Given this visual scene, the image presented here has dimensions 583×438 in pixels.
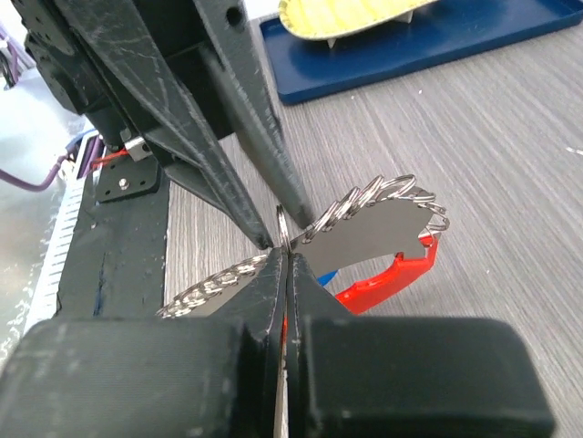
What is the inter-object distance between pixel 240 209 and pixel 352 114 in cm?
28.0

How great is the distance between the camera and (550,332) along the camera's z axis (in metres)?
0.23

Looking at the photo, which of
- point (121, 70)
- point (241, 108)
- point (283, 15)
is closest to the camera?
point (121, 70)

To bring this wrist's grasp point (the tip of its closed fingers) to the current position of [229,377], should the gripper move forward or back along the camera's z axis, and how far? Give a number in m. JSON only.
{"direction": "back", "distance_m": 0.115}

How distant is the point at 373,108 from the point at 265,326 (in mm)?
352

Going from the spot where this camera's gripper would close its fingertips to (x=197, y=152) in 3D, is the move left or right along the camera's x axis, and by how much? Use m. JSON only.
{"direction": "left", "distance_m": 0.033}

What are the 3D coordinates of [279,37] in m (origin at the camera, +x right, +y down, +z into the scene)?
(-0.020, -0.258, 0.507)

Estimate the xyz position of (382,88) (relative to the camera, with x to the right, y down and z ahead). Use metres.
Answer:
(0.100, -0.147, 0.401)

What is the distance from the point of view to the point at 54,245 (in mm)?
356

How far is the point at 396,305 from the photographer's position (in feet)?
0.83

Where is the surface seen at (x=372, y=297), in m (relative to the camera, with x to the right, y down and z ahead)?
(0.043, 0.042, 0.192)

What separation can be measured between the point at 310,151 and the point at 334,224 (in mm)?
226

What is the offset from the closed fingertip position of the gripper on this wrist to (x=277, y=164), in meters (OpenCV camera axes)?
(-0.004, -0.040, -0.003)

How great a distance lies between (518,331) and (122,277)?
0.31 meters

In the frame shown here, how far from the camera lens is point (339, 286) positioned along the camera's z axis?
0.27 metres

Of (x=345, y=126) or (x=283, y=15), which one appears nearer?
(x=345, y=126)

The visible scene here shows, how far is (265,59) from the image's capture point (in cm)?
48.2

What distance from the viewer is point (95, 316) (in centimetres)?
29.7

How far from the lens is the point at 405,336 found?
0.110ft

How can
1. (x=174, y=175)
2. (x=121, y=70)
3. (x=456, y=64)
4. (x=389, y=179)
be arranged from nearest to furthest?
(x=121, y=70) → (x=174, y=175) → (x=389, y=179) → (x=456, y=64)

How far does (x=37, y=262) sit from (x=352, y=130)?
34.2 cm

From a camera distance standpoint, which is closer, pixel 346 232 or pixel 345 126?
pixel 346 232

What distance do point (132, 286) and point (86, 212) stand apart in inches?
4.82

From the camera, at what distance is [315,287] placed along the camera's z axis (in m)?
0.10

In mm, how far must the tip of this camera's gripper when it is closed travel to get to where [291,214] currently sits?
20

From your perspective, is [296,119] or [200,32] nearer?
[200,32]

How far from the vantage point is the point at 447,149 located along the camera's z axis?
12.99 inches
